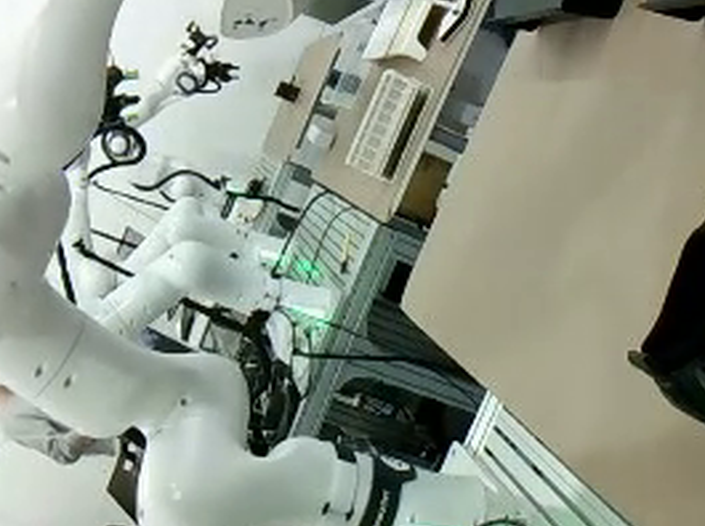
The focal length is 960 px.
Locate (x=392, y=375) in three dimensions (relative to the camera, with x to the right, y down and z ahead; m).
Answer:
(0.091, 0.265, 2.257)

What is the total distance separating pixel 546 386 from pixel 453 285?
1.038 feet

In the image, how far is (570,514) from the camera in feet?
3.037

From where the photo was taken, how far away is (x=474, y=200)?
1.124 metres

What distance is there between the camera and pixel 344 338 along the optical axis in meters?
2.319

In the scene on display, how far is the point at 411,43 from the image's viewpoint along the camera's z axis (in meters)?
3.075

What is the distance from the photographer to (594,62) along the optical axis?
0.957m

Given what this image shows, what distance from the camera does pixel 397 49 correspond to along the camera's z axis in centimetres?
317.5

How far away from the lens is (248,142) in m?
3.976

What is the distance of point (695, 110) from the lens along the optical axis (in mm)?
727

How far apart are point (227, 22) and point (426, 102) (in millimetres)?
2017

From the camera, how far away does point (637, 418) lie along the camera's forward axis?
2.107 ft

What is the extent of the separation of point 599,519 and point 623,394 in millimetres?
253

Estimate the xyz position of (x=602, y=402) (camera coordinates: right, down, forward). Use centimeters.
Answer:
(18.5, 10.4, 69.5)

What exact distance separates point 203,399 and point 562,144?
0.452m

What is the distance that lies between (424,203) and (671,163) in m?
1.740

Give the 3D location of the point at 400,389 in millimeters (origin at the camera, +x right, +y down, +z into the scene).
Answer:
(114, 309, 2345)
